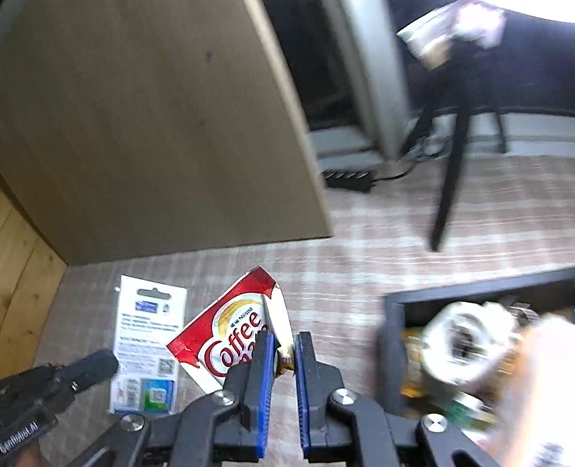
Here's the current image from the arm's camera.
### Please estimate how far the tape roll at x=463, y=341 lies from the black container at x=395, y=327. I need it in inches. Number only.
2.0

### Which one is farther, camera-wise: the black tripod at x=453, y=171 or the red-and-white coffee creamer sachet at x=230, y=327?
black tripod

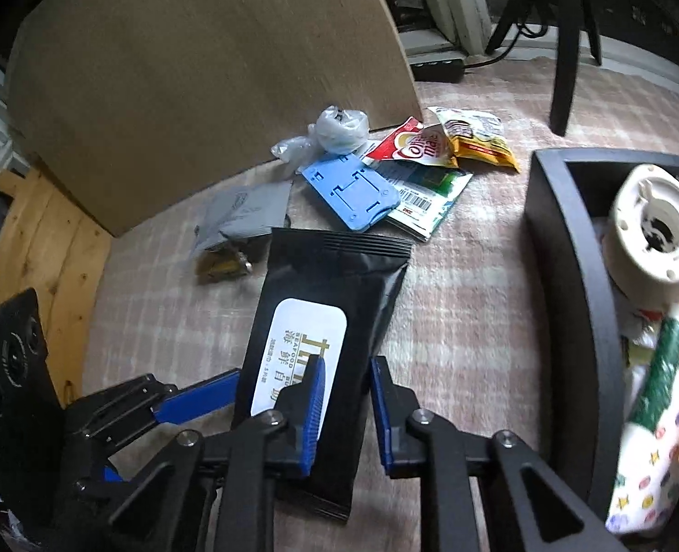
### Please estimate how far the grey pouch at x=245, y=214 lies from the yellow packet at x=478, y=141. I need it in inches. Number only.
6.3

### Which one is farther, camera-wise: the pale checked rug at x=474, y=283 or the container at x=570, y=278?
pale checked rug

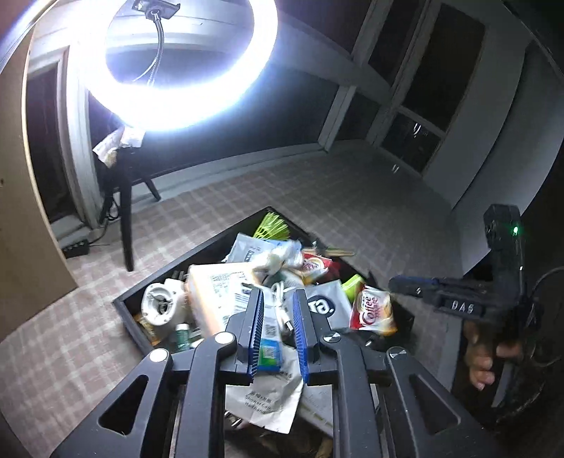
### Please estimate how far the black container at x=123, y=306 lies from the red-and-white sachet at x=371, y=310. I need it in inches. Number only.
11.6

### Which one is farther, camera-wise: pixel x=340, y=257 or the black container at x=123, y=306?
pixel x=340, y=257

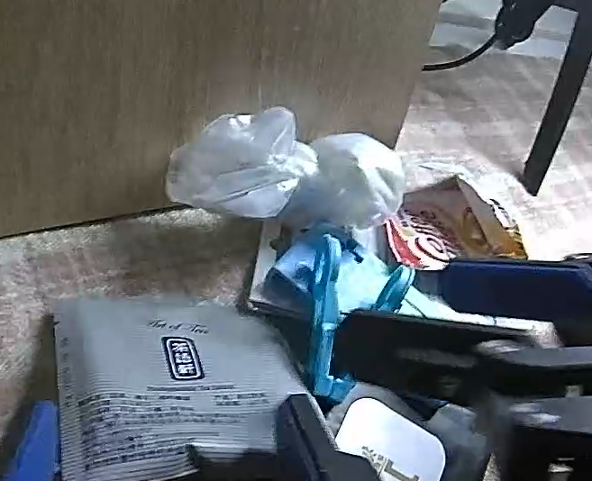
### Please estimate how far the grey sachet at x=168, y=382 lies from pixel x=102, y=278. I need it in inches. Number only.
2.3

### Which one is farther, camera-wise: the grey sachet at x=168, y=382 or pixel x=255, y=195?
pixel x=255, y=195

